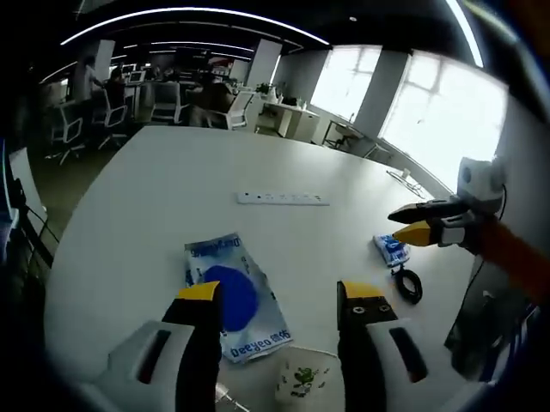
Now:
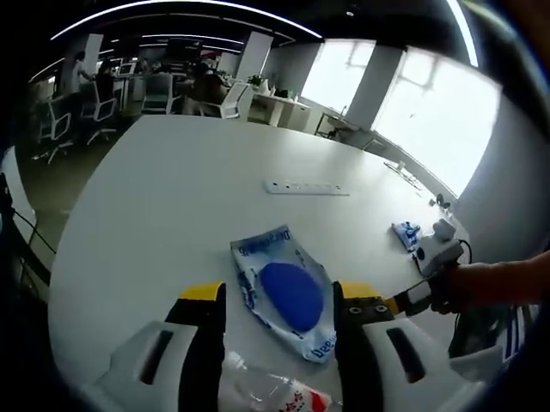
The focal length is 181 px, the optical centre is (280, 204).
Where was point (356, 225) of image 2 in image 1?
[326, 236]
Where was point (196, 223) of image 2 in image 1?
[165, 227]
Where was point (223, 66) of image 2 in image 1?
[234, 73]
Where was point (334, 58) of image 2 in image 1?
[342, 65]
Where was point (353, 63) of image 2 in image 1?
[360, 69]
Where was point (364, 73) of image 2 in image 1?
[371, 79]
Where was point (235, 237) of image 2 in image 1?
[194, 241]
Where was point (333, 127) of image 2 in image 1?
[341, 135]
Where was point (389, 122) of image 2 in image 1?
[397, 129]
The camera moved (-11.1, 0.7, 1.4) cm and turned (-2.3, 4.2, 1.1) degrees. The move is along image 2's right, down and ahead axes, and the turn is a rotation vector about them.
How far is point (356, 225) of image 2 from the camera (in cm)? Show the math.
Same point in image 1: (326, 236)
Lens distortion: too large to triangulate
Depth by eye ≈ 43.2 cm
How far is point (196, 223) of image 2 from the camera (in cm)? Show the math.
Same point in image 1: (165, 227)
Lens distortion: too large to triangulate
Depth by eye ≈ 27.8 cm
